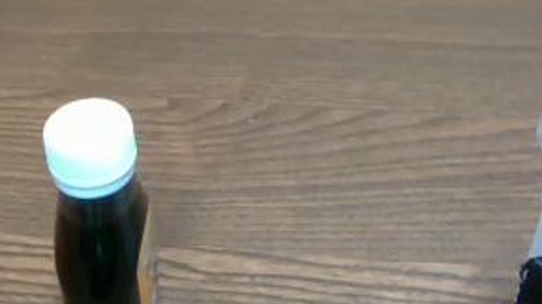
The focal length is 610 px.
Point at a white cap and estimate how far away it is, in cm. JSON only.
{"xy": [90, 143], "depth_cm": 19.6}
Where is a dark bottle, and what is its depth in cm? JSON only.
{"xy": [105, 265], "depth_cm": 20.8}
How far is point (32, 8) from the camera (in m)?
0.52
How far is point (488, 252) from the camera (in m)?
0.29
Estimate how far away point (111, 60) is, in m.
0.44
